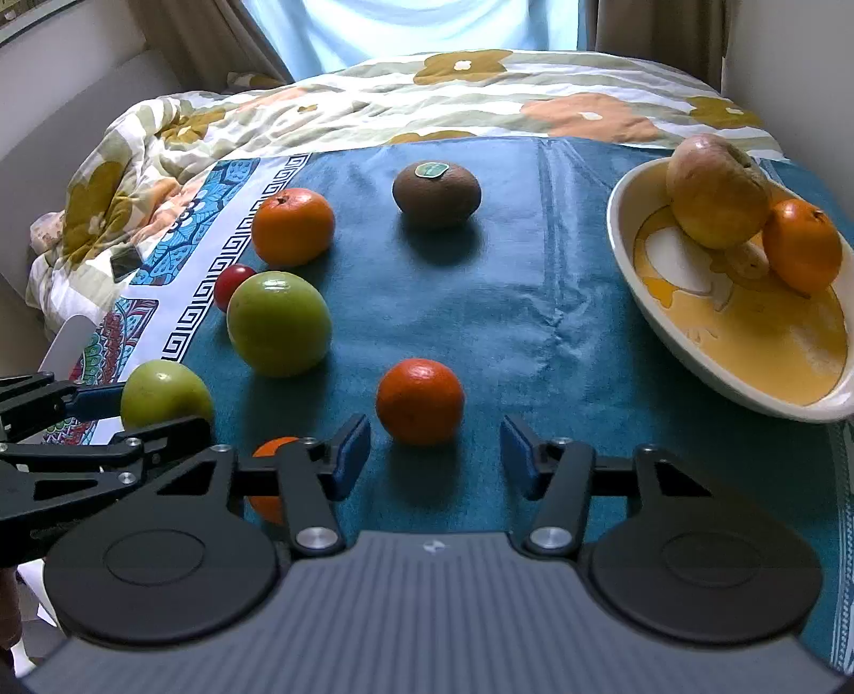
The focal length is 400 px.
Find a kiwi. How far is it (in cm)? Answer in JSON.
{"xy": [437, 194], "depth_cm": 23.5}
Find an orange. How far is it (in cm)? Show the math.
Pixel: (419, 396)
Opposite edges: (376, 396), (463, 408)
Size in the image = sqrt((463 - 376)^2 + (408 - 396)^2) = 88 px
Real size ≈ 3.2 cm
Distance from the camera = focal length * real size / size in the image = 400 * 3.2 / 88 = 14.5 cm
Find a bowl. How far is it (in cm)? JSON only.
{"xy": [639, 194], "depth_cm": 21.5}
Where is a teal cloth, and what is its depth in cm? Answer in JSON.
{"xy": [520, 299], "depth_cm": 21.1}
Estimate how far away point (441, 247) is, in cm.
24.8
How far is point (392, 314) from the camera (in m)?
0.221
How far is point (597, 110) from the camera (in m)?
0.714
